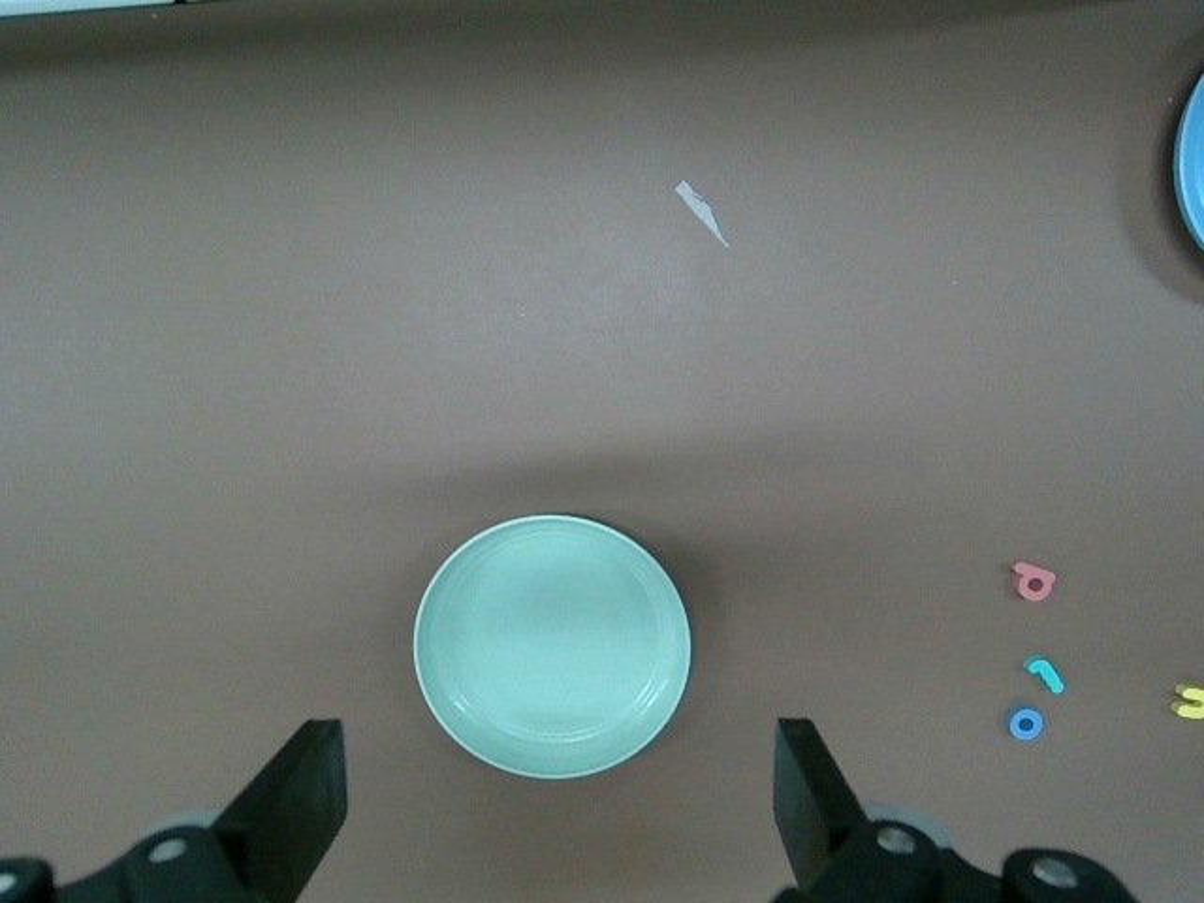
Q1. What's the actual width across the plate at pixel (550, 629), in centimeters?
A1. 19.9 centimeters wide.

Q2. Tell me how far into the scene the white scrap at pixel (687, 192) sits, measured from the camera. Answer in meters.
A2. About 0.505 meters.

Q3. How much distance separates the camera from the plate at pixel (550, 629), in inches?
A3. Approximately 21.3 inches.

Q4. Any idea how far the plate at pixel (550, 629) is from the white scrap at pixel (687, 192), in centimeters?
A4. I get 32.8 centimeters.

